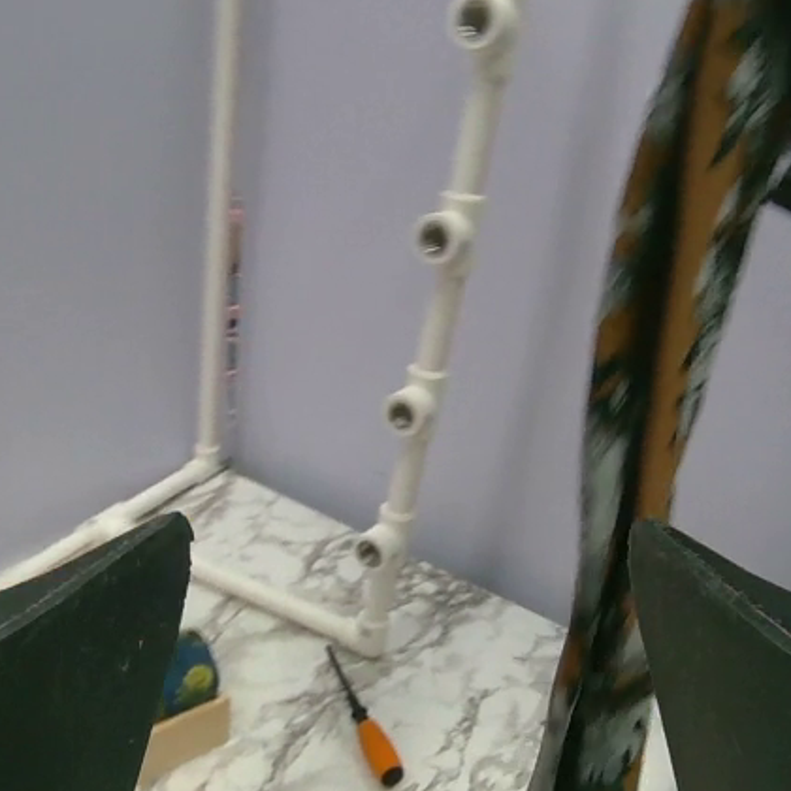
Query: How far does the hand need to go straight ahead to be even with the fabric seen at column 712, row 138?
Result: The fabric is 5.6 centimeters ahead.
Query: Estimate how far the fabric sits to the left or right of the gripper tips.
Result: Looks like 6.0 centimeters to the right.
